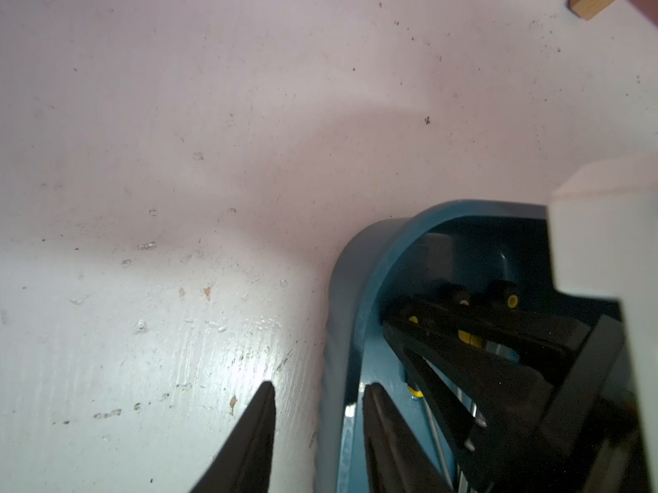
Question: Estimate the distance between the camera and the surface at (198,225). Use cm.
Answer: About 13.6 cm.

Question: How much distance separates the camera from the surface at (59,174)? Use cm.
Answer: 11.5 cm, roughly.

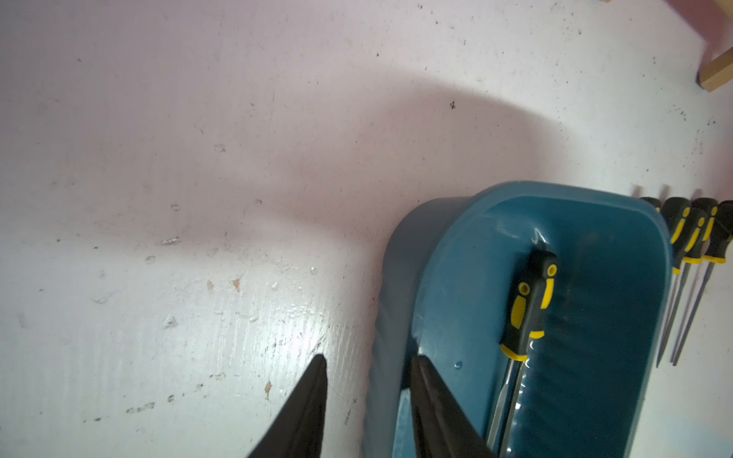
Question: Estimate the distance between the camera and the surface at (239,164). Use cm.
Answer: About 12.7 cm.

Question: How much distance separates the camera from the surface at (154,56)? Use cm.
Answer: 11.1 cm, roughly.

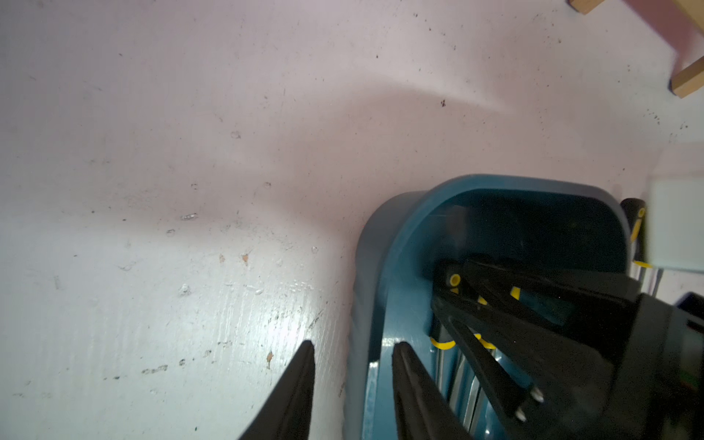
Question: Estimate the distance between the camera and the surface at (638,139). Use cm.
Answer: About 23.1 cm.

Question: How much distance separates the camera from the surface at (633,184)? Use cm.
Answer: 23.7 cm, roughly.

